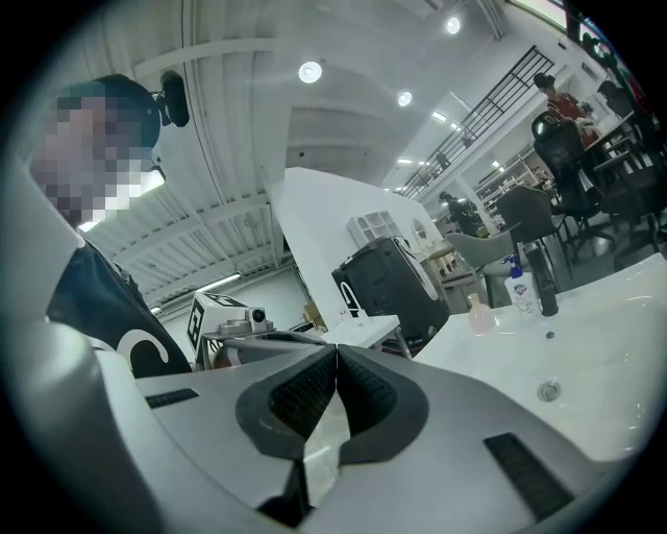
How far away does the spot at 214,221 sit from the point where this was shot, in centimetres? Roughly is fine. 184 cm
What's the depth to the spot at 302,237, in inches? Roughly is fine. 67 in
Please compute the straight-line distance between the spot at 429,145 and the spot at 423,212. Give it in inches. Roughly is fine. 115 in
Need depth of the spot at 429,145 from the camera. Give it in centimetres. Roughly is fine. 444 cm
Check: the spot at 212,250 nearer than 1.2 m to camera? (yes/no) no
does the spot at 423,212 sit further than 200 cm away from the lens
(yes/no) yes
